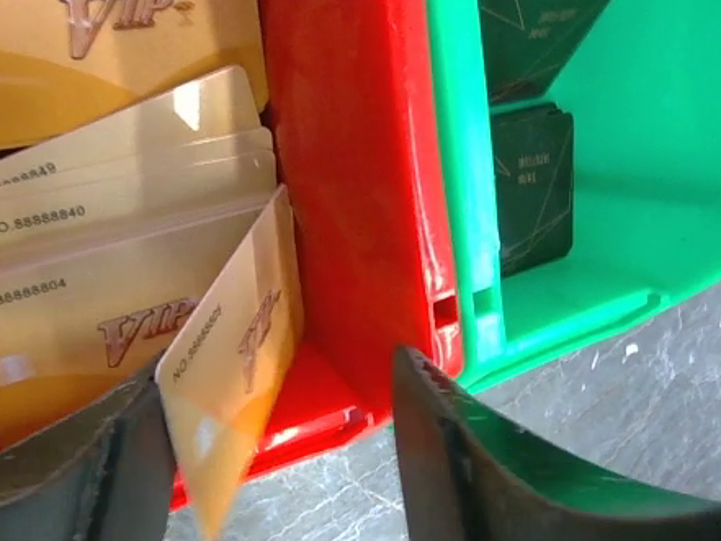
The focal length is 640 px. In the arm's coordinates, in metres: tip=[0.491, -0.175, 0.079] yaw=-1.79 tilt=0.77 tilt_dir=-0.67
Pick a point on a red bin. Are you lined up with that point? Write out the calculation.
Red bin: at (350, 131)
Spot straight below the gripper: (260, 343)
Offset right in the image ≈ 0.018 m
Offset up in the image ≈ 0.053 m
Image right, in the arm's axes = (cos(yaw), sin(yaw)) = (cos(-1.79), sin(-1.79)) = (-0.217, -0.976)
Image up, in the arm's axes = (-sin(yaw), cos(yaw)) = (0.976, -0.217)
Move = offset right × image right + offset up × image up = 0.018 × (-0.217, -0.976) + 0.053 × (0.976, -0.217) = (0.048, -0.029) m
Target = tip + move = (0.491, -0.175) + (0.048, -0.029) = (0.539, -0.204) m
Distance to move = √(0.048² + (-0.029)²) = 0.056 m
Lined up (within 0.02 m)? 0.056 ≥ 0.02, so no
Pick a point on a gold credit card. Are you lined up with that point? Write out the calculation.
Gold credit card: at (234, 358)
Spot straight below the gripper: (260, 343)
Offset right in the image ≈ -0.009 m
Offset up in the image ≈ 0.000 m
Image right, in the arm's axes = (cos(yaw), sin(yaw)) = (cos(-1.79), sin(-1.79)) = (-0.217, -0.976)
Image up, in the arm's axes = (-sin(yaw), cos(yaw)) = (0.976, -0.217)
Move = offset right × image right + offset up × image up = -0.009 × (-0.217, -0.976) + 0.000 × (0.976, -0.217) = (0.002, 0.009) m
Target = tip + move = (0.491, -0.175) + (0.002, 0.009) = (0.493, -0.166) m
Distance to move = √(0.002² + 0.009²) = 0.009 m
Lined up (within 0.02 m)? 0.009 < 0.02, so yes
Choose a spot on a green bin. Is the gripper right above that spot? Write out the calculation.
Green bin: at (710, 131)
Spot straight below the gripper: (260, 343)
Offset right in the image ≈ 0.141 m
Offset up in the image ≈ 0.055 m
Image right, in the arm's axes = (cos(yaw), sin(yaw)) = (cos(-1.79), sin(-1.79)) = (-0.217, -0.976)
Image up, in the arm's axes = (-sin(yaw), cos(yaw)) = (0.976, -0.217)
Move = offset right × image right + offset up × image up = 0.141 × (-0.217, -0.976) + 0.055 × (0.976, -0.217) = (0.023, -0.150) m
Target = tip + move = (0.491, -0.175) + (0.023, -0.150) = (0.514, -0.325) m
Distance to move = √(0.023² + (-0.150)²) = 0.152 m
Lined up (within 0.02 m)? 0.152 ≥ 0.02, so no
